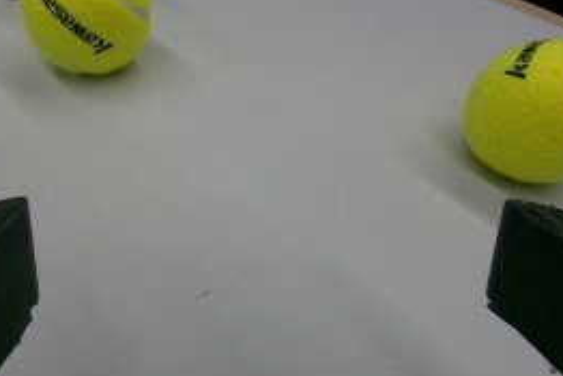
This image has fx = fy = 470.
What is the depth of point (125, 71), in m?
0.269
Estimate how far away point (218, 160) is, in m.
0.226
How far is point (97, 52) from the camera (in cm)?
23.1
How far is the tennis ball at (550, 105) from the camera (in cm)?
20.5
